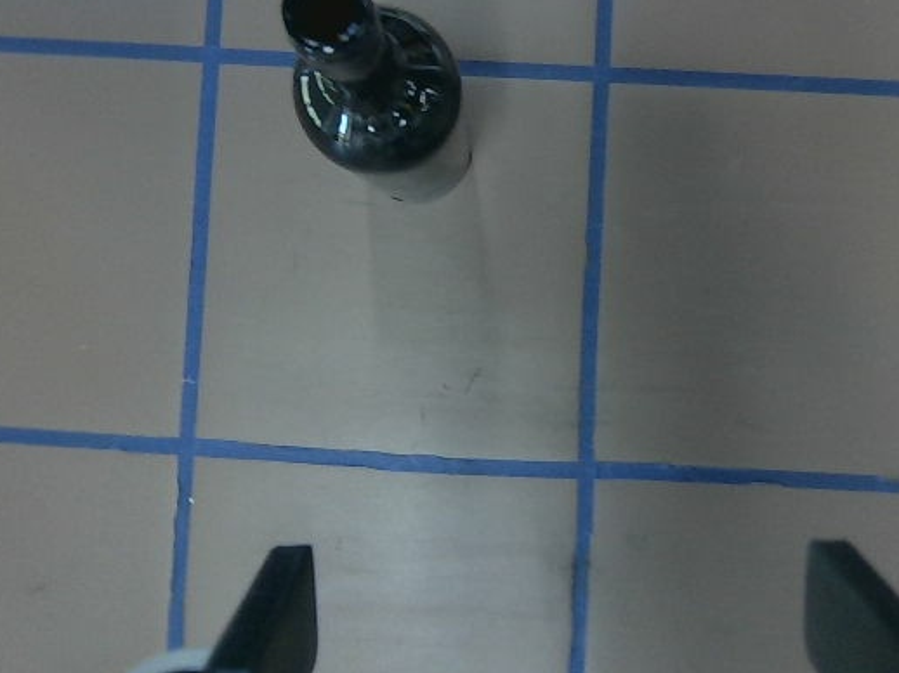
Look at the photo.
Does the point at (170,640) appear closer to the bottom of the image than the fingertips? yes
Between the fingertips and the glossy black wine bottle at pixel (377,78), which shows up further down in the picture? the fingertips
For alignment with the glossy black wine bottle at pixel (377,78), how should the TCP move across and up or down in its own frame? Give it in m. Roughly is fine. 0.05 m left, then 0.11 m up
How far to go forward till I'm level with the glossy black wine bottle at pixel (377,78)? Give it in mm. about 148 mm
